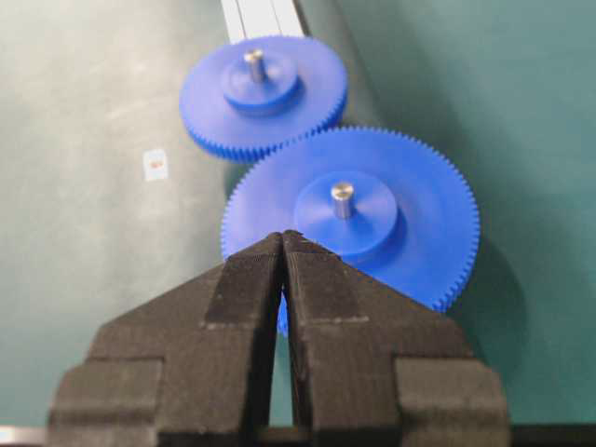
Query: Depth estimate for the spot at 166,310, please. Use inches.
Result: Around 3.8 inches
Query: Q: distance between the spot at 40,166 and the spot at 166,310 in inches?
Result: Around 16.4 inches
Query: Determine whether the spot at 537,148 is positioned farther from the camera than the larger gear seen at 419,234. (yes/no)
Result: Yes
